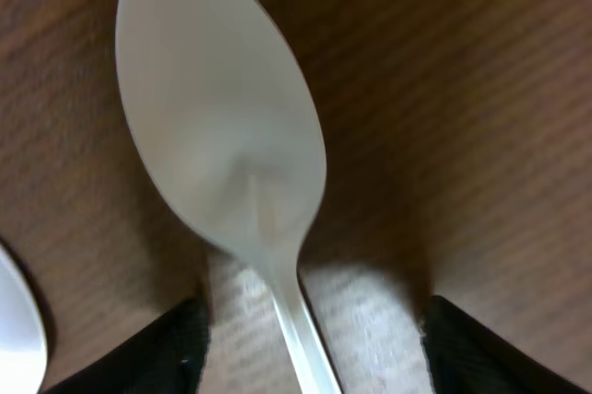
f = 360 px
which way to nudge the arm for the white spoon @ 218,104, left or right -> left
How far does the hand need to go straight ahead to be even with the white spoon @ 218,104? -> 7mm
